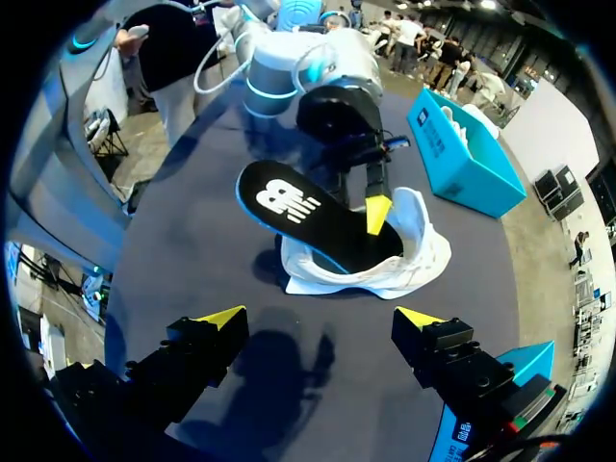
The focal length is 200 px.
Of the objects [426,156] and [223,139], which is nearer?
[223,139]

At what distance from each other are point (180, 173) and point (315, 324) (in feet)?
1.267

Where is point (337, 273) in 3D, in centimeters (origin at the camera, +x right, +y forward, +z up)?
(1.8, 22.8, -4.3)

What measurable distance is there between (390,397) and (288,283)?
0.823ft

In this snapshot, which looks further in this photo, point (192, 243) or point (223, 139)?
point (223, 139)

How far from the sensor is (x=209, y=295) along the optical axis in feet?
0.839

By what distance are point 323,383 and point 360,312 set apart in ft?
0.402

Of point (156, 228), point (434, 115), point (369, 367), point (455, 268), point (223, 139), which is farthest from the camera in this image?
point (434, 115)

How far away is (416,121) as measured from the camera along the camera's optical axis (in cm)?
51.6

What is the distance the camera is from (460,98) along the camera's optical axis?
10.686ft

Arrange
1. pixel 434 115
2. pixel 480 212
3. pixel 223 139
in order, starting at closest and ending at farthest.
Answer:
pixel 223 139, pixel 434 115, pixel 480 212

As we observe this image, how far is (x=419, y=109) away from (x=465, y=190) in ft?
1.030

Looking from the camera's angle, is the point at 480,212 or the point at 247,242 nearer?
the point at 247,242

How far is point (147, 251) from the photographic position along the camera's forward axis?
25.6cm

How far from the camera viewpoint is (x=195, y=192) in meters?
0.320

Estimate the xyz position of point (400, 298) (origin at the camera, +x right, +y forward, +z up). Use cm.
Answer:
(13.2, 30.8, -10.4)

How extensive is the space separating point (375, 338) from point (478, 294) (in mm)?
279

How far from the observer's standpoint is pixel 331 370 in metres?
0.244

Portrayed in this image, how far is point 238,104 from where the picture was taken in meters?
0.456

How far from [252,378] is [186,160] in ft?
1.422

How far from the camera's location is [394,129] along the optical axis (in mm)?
524

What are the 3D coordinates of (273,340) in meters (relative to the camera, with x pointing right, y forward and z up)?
(-0.066, 0.250, -0.144)

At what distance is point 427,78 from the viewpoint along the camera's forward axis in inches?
130.94
